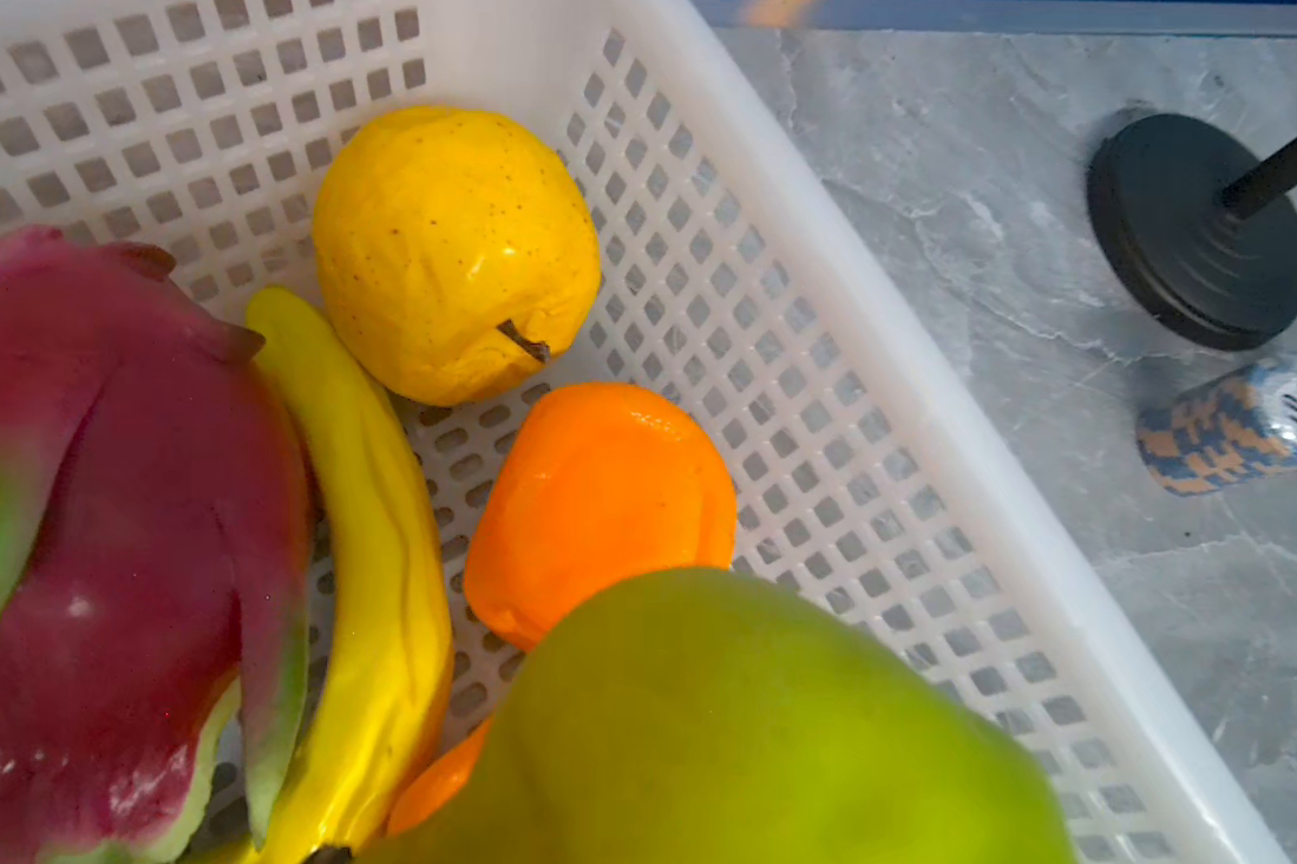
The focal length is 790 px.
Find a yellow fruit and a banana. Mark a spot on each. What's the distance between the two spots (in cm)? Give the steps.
Yellow fruit: at (450, 211), depth: about 19.0 cm
Banana: at (371, 728), depth: about 18.7 cm
Difference across the image: about 11.6 cm
Depth difference = 19.0 - 18.7 = 0.3 cm
Total distance = sqrt(difference across the image^2 + depth difference^2) = sqrt(11.6^2 + 0.3^2) = 11.6 cm
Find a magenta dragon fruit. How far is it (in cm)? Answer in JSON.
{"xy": [72, 483], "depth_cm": 15.0}
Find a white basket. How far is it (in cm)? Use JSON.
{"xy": [111, 70], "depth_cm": 17.4}
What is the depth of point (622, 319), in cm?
24.0
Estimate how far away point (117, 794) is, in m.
0.155
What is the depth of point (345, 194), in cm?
19.4
